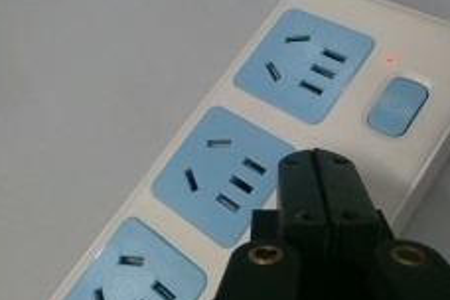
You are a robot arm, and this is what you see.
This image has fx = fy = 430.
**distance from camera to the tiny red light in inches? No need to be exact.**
about 5in

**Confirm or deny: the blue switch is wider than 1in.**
no

